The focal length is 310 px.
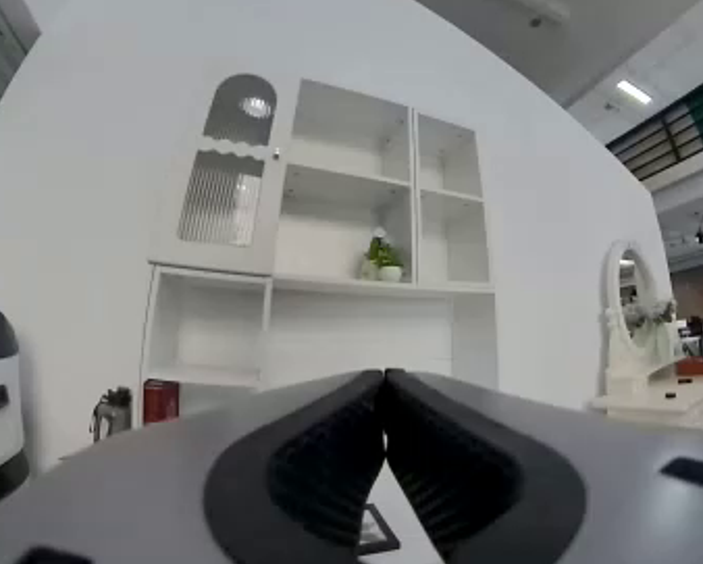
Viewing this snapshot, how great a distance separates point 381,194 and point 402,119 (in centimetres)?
31.2

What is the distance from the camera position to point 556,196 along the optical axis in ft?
4.79

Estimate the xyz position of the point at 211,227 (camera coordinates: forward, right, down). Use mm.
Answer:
(729, -343, -123)

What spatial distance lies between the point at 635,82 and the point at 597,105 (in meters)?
0.76

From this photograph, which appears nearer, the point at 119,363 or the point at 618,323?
the point at 119,363

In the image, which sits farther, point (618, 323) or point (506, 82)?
point (506, 82)

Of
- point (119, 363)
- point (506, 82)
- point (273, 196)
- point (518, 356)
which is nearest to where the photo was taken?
point (273, 196)

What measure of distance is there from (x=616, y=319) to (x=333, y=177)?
1592 millimetres

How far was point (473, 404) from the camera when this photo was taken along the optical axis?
0.09 m

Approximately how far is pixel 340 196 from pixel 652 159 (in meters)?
4.62

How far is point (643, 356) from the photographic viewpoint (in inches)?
53.76

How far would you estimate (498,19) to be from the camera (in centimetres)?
330.5

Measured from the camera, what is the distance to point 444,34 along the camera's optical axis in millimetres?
1486

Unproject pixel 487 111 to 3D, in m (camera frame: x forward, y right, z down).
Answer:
(1.435, 0.737, -0.905)

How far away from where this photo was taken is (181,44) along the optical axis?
3.495ft

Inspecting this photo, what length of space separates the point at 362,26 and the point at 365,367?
1.66m

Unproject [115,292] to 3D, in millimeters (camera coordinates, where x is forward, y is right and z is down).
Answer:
(920, -767, 60)

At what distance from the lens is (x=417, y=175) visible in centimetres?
94.3

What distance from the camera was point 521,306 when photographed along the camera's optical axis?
1.27 m

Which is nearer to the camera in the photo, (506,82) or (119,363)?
(119,363)

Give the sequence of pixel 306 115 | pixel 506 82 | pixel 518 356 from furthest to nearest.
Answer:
pixel 506 82 > pixel 518 356 > pixel 306 115

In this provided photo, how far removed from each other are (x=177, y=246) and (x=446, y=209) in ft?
2.86

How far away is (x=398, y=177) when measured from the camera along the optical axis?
101.4cm
